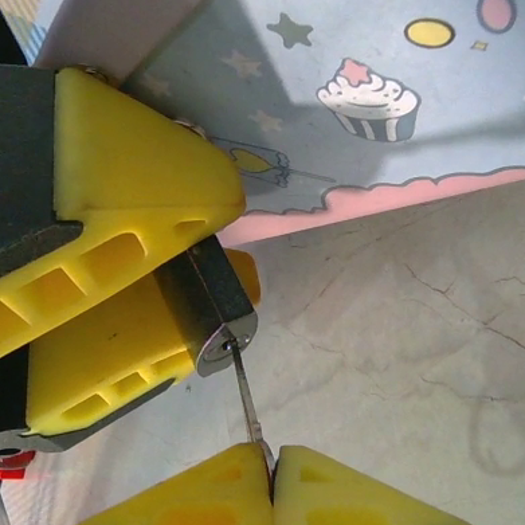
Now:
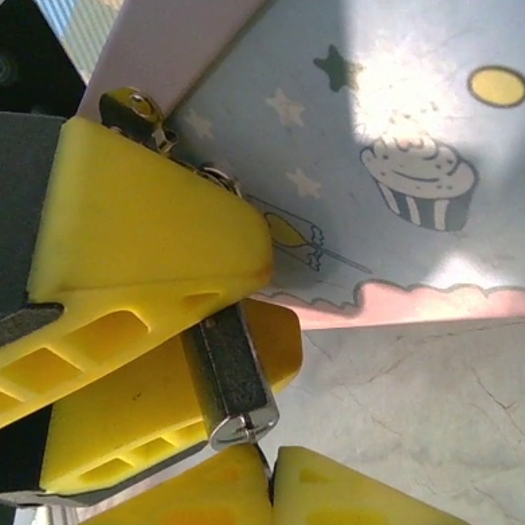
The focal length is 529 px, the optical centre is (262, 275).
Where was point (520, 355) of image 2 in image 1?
[450, 237]
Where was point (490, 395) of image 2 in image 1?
[427, 285]
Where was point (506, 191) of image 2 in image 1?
moved
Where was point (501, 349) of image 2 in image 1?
[431, 237]
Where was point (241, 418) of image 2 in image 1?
moved
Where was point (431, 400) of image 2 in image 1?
[369, 309]
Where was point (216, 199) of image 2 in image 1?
moved
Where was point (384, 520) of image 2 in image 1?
on the gripper
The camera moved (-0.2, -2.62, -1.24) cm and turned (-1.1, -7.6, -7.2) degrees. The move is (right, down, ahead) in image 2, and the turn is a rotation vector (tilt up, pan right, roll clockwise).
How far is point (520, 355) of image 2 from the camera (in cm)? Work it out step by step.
Same point in image 1: (450, 237)
Lens distortion: small
With the camera's turn undone = (450, 237) rotated by (1.1, 7.6, 7.2) degrees = (538, 254)
Parallax in y = 254 - 355 = -101 px
Pixels from centre = 254 - 275 = -21 px
Depth = (focal length * move down - pixels from centre * move ahead) / parallax = (529 * (-2.62) - (-21) * (-1.24)) / (-101) = (-1385.98 - 26.04) / (-101) = -1412.02 / (-101) = 14.0 cm
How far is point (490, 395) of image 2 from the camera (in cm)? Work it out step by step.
Same point in image 1: (427, 285)
Lens distortion: small
With the camera's turn undone = (427, 285) rotated by (1.1, 7.6, 7.2) degrees = (505, 301)
Parallax in y = 301 - 395 = -94 px
Pixels from centre = 301 - 275 = 26 px
Depth = (focal length * move down - pixels from centre * move ahead) / parallax = (529 * (-2.62) - 26 * (-1.24)) / (-94) = (-1385.98 - (-32.24)) / (-94) = -1353.74 / (-94) = 14.4 cm
